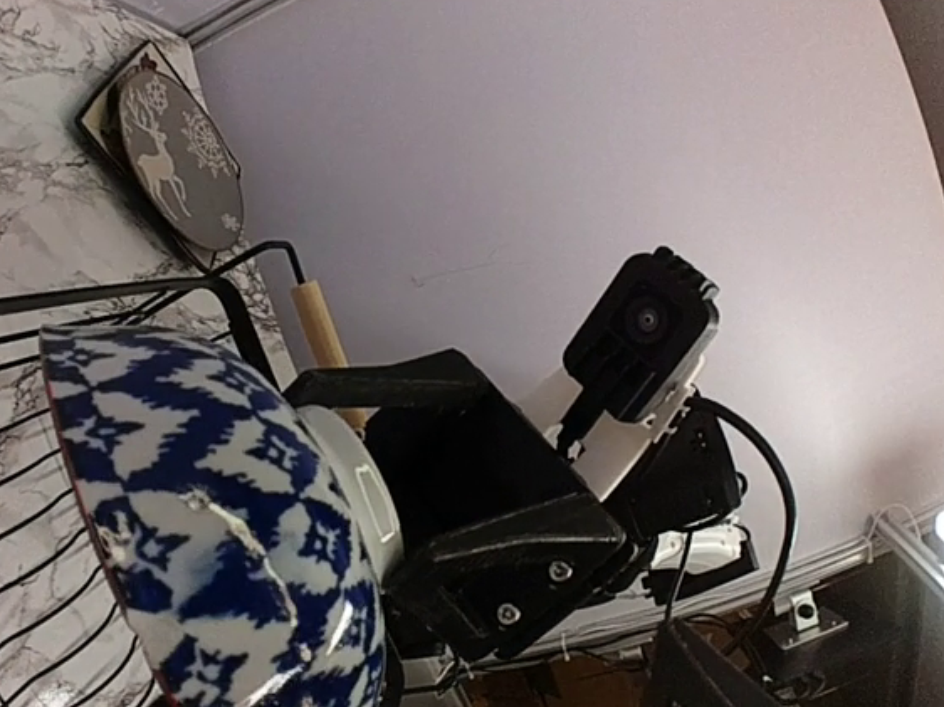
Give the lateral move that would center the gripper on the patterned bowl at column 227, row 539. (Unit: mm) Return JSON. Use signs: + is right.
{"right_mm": -32}
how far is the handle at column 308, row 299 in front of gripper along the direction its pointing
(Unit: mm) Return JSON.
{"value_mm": 244}
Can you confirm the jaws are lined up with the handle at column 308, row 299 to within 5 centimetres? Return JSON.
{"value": false}
